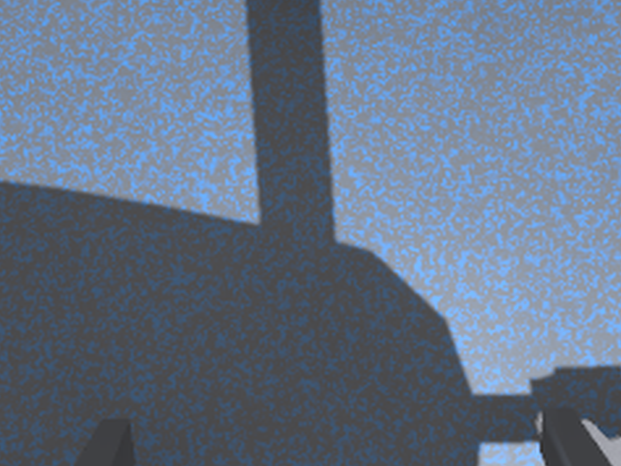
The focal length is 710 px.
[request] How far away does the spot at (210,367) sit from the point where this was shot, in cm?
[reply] Somewhere near 16.6 centimeters.
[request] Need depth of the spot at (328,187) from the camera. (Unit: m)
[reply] It's 0.169 meters away.
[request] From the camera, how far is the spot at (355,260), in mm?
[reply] Roughly 167 millimeters from the viewpoint.
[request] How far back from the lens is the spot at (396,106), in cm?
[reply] About 17.1 centimeters.
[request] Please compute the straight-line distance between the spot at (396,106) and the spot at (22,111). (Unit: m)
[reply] roughly 0.093 meters
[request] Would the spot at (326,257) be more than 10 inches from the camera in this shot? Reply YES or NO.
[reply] NO.
